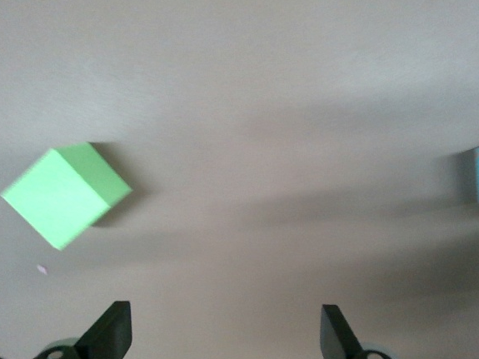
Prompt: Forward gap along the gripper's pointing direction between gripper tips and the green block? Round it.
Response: Roughly 4 inches ahead of the tips.

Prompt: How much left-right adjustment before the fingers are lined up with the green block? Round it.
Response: 5 inches left, roughly.

